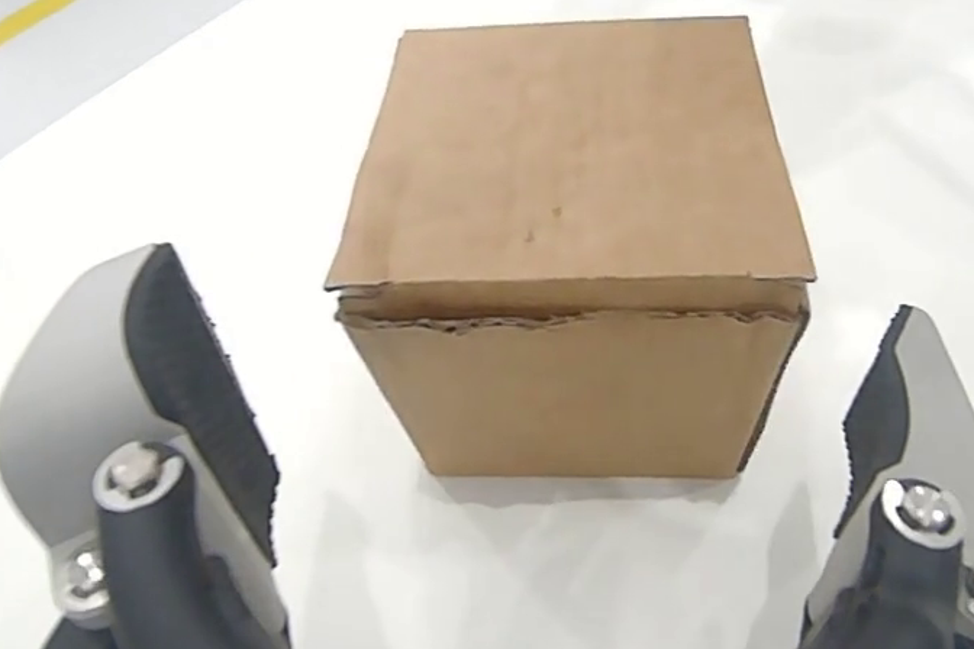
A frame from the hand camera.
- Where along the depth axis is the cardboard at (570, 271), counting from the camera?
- 4.4 in.
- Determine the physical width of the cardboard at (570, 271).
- 3.1 in.
